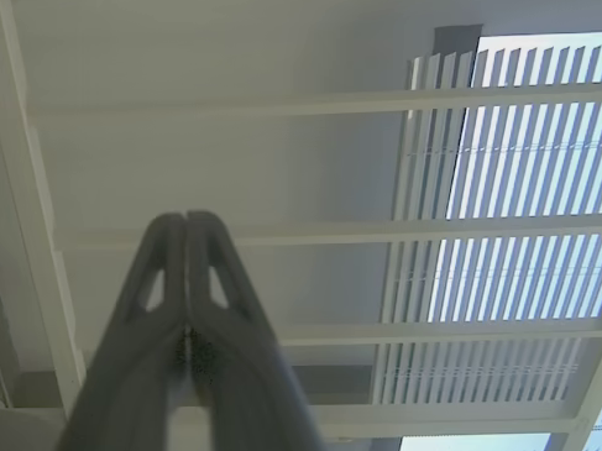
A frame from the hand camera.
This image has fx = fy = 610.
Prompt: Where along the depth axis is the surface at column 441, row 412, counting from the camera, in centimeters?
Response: 118.9 centimeters

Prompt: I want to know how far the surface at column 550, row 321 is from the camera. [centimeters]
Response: 111.7 centimeters

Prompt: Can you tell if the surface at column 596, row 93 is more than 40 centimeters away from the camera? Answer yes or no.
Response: Yes

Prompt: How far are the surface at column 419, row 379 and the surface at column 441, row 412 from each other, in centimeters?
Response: 7.0 centimeters

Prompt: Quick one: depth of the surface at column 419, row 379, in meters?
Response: 1.190 meters

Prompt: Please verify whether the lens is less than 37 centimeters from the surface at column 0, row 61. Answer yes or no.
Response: No

